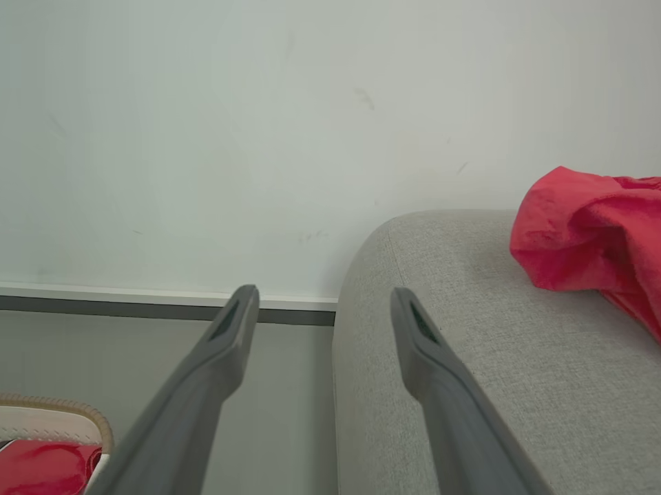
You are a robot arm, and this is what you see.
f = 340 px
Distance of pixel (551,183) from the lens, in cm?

Around 22.6 centimeters.

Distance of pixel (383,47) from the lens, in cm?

Around 42.8 centimeters.

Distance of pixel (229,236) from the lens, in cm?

Around 56.5 centimeters.

